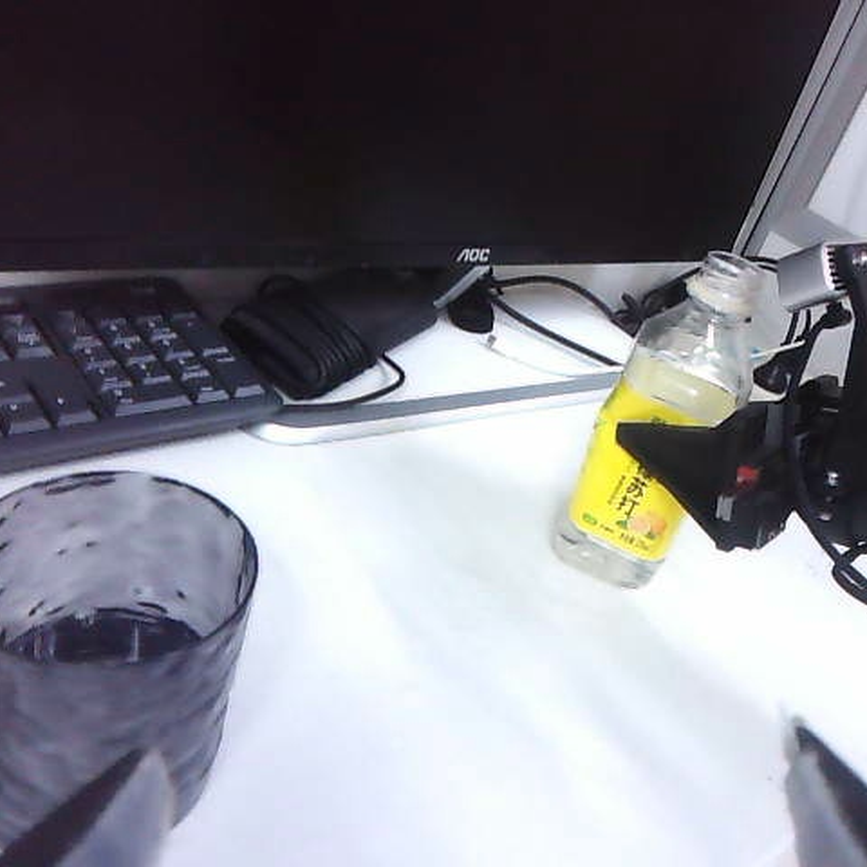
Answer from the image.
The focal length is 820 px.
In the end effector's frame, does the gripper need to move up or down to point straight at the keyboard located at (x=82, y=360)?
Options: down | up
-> down
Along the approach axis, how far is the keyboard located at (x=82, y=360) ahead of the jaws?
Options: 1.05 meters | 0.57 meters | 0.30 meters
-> 0.30 meters
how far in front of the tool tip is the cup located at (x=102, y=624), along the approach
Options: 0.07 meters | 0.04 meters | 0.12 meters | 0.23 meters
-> 0.12 meters
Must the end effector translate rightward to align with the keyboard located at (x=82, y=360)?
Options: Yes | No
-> No
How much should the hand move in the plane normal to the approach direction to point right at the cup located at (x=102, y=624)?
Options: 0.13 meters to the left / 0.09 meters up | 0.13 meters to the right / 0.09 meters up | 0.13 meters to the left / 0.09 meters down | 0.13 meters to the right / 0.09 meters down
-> 0.13 meters to the left / 0.09 meters down
